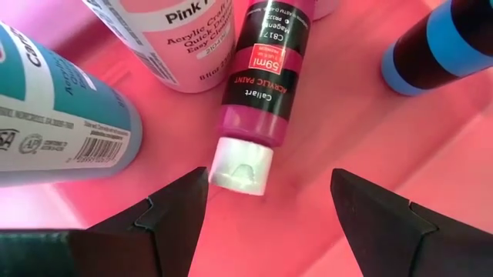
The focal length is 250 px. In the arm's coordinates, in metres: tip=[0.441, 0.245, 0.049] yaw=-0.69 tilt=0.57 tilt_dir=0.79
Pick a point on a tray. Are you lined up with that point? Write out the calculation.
Tray: at (362, 115)
Spot straight below the gripper: (270, 184)
Gap right in the picture ≈ 0.055 m
Gap up in the picture ≈ 0.038 m
Picture right, in the arm's axes = (cos(yaw), sin(yaw)) = (cos(-0.69), sin(-0.69)) = (0.771, -0.637)
Picture up, in the arm's axes = (-sin(yaw), cos(yaw)) = (0.637, 0.771)
Move = gap right × picture right + gap up × picture up = 0.055 × (0.771, -0.637) + 0.038 × (0.637, 0.771) = (0.067, -0.006) m
Goal = tip + move = (0.441, 0.245) + (0.067, -0.006) = (0.508, 0.239) m
Length of the move = √(0.067² + (-0.006)²) = 0.067 m
Lined up (within 0.02 m)? 0.067 ≥ 0.02, so no
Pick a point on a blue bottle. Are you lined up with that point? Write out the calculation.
Blue bottle: at (439, 46)
Spot straight below the gripper: (270, 184)
Gap right in the picture ≈ 0.065 m
Gap up in the picture ≈ 0.053 m
Picture right, in the arm's axes = (cos(yaw), sin(yaw)) = (cos(-0.69), sin(-0.69)) = (0.771, -0.637)
Picture up, in the arm's axes = (-sin(yaw), cos(yaw)) = (0.637, 0.771)
Move = gap right × picture right + gap up × picture up = 0.065 × (0.771, -0.637) + 0.053 × (0.637, 0.771) = (0.084, -0.001) m
Goal = tip + move = (0.441, 0.245) + (0.084, -0.001) = (0.525, 0.244) m
Length of the move = √(0.084² + (-0.001)²) = 0.084 m
Lined up (within 0.02 m)? 0.084 ≥ 0.02, so no
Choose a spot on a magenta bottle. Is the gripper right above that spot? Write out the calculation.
Magenta bottle: at (262, 85)
Spot straight below the gripper: (270, 184)
Gap right in the picture ≈ -0.004 m
Gap up in the picture ≈ 0.041 m
Picture right, in the arm's axes = (cos(yaw), sin(yaw)) = (cos(-0.69), sin(-0.69)) = (0.771, -0.637)
Picture up, in the arm's axes = (-sin(yaw), cos(yaw)) = (0.637, 0.771)
Move = gap right × picture right + gap up × picture up = -0.004 × (0.771, -0.637) + 0.041 × (0.637, 0.771) = (0.023, 0.034) m
Goal = tip + move = (0.441, 0.245) + (0.023, 0.034) = (0.464, 0.279) m
Length of the move = √(0.023² + 0.034²) = 0.041 m
Lined up (within 0.02 m)? 0.041 ≥ 0.02, so no
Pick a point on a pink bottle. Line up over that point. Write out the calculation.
Pink bottle: at (181, 38)
Spot straight below the gripper: (270, 184)
Gap right in the picture ≈ -0.034 m
Gap up in the picture ≈ 0.046 m
Picture right, in the arm's axes = (cos(yaw), sin(yaw)) = (cos(-0.69), sin(-0.69)) = (0.771, -0.637)
Picture up, in the arm's axes = (-sin(yaw), cos(yaw)) = (0.637, 0.771)
Move = gap right × picture right + gap up × picture up = -0.034 × (0.771, -0.637) + 0.046 × (0.637, 0.771) = (0.003, 0.057) m
Goal = tip + move = (0.441, 0.245) + (0.003, 0.057) = (0.444, 0.302) m
Length of the move = √(0.003² + 0.057²) = 0.057 m
Lined up before moving (within 0.02 m)? 0.057 ≥ 0.02, so no
